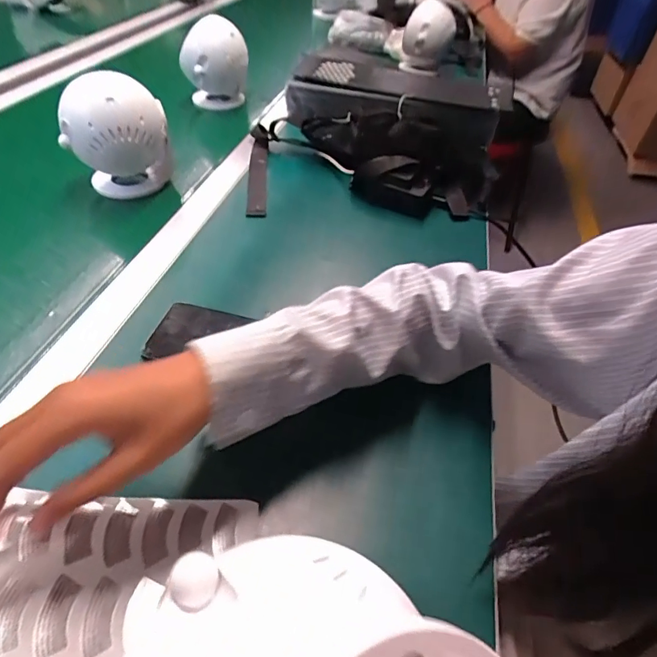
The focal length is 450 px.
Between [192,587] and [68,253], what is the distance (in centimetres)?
45.5

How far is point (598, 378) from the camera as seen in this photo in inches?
10.82

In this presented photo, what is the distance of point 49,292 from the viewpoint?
45.2 cm

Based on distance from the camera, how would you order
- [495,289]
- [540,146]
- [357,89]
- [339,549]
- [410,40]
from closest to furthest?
1. [339,549]
2. [495,289]
3. [357,89]
4. [410,40]
5. [540,146]

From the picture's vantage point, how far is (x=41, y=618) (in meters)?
0.231

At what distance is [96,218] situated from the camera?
57.1 cm

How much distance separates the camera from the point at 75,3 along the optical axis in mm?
1945

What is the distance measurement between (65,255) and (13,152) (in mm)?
350

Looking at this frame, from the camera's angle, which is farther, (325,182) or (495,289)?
(325,182)

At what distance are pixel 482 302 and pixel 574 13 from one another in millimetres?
1477

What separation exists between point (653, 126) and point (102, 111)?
2685 mm

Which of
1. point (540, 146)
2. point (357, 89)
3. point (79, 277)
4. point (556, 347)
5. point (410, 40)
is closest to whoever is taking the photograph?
point (556, 347)

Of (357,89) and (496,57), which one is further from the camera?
(496,57)

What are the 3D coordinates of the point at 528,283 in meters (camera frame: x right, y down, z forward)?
(0.130, -0.029, 0.288)

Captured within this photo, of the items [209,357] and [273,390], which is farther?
[273,390]

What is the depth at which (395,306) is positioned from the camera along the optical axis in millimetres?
328

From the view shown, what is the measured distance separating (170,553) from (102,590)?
0.129ft

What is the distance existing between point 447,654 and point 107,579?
219mm

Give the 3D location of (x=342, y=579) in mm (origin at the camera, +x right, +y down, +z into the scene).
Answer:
(5, 101, 180)

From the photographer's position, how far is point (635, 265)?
24.1 centimetres

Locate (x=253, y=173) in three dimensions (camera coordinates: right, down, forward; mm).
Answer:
(-105, -218, 628)

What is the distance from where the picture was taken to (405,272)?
35.0 centimetres

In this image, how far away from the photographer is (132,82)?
1.695ft
